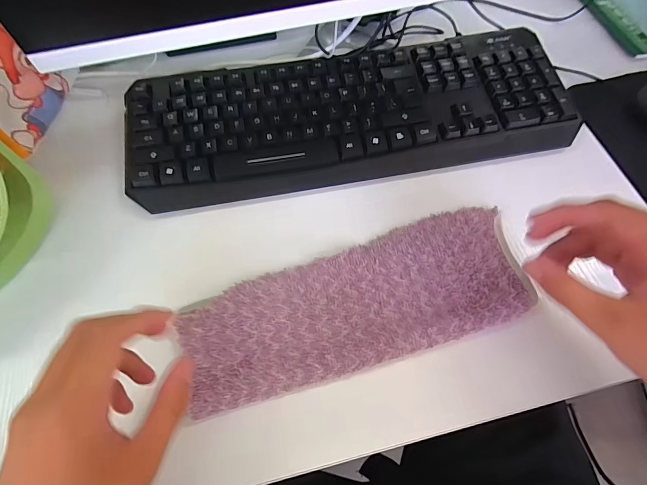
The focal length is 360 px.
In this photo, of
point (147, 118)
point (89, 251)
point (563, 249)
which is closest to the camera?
point (563, 249)

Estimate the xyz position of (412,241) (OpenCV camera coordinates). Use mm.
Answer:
(76, -1, 306)

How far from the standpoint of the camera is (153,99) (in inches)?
13.78

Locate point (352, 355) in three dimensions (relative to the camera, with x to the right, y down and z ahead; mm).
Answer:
(21, 82, 260)

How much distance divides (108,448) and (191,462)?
3.28 inches

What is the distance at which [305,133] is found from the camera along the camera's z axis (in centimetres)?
33.7

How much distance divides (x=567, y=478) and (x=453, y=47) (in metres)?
0.46

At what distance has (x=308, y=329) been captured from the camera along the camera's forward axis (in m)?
0.28

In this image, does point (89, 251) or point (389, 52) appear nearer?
point (89, 251)

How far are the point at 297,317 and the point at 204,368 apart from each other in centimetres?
7.7

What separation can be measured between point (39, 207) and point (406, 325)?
1.048 ft

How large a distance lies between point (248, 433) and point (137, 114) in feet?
1.00

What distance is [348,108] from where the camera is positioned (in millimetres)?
349

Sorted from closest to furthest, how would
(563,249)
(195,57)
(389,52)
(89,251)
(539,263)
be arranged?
(539,263) → (563,249) → (89,251) → (389,52) → (195,57)

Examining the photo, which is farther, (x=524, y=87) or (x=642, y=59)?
(x=642, y=59)

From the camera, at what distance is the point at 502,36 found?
391mm

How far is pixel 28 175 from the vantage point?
29.2 centimetres

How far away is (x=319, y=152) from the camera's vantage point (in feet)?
1.09

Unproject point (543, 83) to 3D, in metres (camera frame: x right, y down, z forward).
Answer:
(0.221, -0.160, 0.359)

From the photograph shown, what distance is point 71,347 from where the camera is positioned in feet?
0.60

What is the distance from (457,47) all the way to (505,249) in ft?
0.73

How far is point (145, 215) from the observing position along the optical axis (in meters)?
0.32

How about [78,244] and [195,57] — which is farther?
[195,57]
